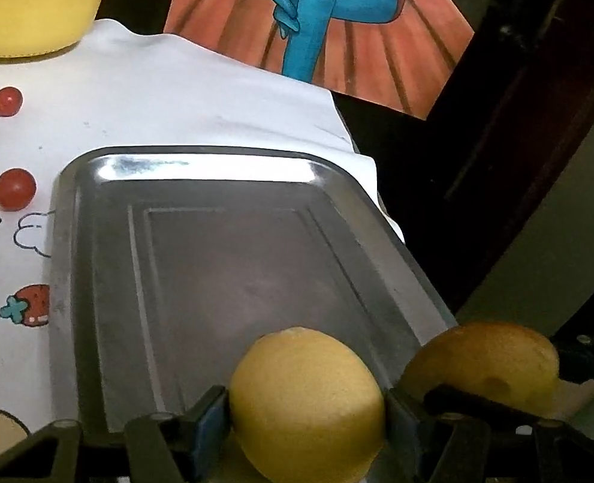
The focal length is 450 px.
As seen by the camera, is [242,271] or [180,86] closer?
[242,271]

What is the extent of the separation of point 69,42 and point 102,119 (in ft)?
0.513

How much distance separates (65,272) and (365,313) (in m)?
0.158

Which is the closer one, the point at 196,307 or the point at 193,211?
the point at 196,307

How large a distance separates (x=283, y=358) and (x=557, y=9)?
0.989 meters

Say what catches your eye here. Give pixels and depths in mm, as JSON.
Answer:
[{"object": "pear", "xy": [482, 366], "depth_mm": 160}, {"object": "yellow bowl", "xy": [30, 9], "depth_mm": 313}, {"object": "yellow lemon", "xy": [305, 408], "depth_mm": 130}, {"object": "steel tray", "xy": [207, 258], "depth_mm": 237}]

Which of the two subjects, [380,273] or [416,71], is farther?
[416,71]

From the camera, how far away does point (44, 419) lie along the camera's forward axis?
139mm

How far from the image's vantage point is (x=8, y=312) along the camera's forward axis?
168mm

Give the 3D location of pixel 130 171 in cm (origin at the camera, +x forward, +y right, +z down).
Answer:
(27.1, -10.6, -4.7)

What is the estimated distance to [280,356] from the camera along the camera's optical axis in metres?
0.144

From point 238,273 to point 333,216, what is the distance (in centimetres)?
9.5

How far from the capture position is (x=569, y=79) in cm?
71.0

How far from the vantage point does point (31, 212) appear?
0.723ft

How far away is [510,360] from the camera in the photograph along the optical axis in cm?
15.6

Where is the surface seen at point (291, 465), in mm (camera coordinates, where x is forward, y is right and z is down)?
(129, -2, 71)

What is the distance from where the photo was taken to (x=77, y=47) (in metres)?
0.432

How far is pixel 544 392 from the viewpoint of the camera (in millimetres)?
151
